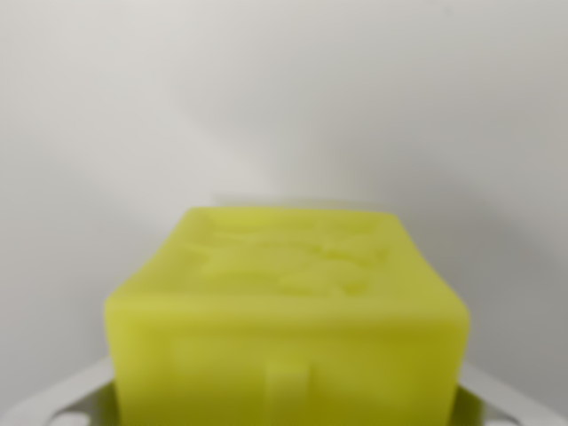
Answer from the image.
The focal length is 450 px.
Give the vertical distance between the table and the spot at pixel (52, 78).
0 mm
